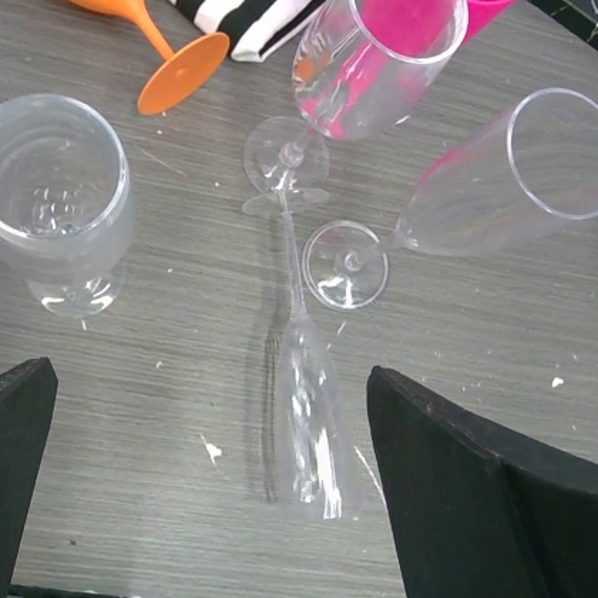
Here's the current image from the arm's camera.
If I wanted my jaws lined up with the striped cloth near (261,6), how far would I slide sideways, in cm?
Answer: 3.3 cm right
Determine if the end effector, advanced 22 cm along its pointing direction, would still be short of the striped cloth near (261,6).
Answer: yes
